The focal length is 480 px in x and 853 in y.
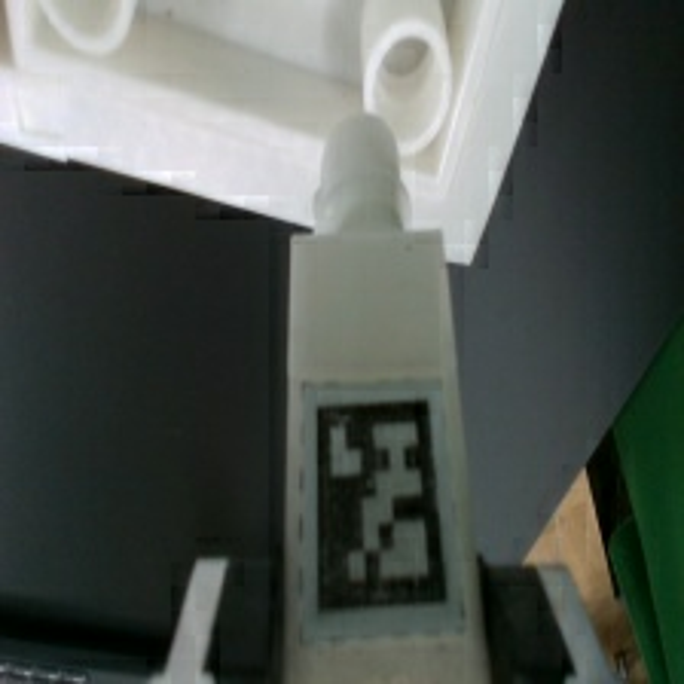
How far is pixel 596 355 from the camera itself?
0.292 meters

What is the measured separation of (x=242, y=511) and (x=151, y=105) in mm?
216

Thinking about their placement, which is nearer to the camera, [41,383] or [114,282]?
[114,282]

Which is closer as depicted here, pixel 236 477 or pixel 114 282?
pixel 114 282

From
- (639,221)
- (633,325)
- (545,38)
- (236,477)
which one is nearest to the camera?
(545,38)

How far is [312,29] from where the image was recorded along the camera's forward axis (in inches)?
7.76

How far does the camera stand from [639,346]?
29.0cm

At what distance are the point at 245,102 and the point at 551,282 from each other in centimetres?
17.4

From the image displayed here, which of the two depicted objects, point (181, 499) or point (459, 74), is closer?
point (459, 74)

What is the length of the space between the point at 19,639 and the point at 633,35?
21.41 inches

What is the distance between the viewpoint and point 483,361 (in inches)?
11.52

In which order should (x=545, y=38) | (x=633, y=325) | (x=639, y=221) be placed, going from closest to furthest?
(x=545, y=38) → (x=639, y=221) → (x=633, y=325)

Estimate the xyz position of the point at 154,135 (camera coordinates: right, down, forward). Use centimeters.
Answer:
(-7.5, -4.4, 18.8)

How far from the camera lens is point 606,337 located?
28.6 cm

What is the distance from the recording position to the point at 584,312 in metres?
0.276

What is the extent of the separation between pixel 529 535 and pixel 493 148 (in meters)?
0.248

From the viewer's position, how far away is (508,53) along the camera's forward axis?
0.176 meters

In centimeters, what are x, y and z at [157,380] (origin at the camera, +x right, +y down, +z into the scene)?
(-11.5, 1.5, 29.3)

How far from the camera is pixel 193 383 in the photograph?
29.5cm

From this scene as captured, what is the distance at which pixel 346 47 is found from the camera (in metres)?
0.201

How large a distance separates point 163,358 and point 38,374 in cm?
7.6

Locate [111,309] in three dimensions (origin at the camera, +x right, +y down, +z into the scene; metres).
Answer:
(-0.130, -0.008, 0.267)

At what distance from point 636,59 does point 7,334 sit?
330mm
